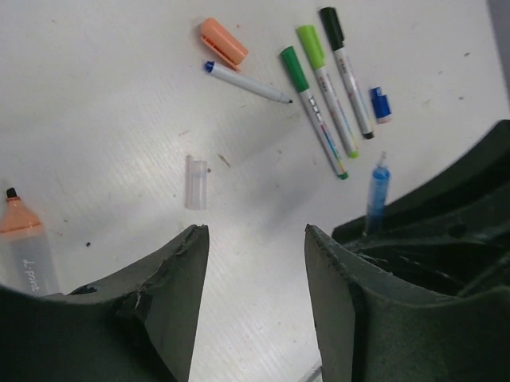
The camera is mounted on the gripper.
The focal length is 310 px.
What lateral correction lines the TCP up with the light green pen @ (307, 32), in cm? Answer: 4.6 centimetres to the right
What lateral correction lines the TCP up with the blue cap @ (379, 101), in cm? Answer: 13.4 centimetres to the right
What lateral correction lines the TCP up with the blue pen @ (379, 182), in cm? Answer: 6.4 centimetres to the right
What lateral correction lines the TCP up with the orange cap @ (217, 37), in cm? Answer: 3.2 centimetres to the left
How much farther forward along the tool axis is the blue cap @ (379, 101) than the fingertips, in cm? Answer: 21.7 centimetres
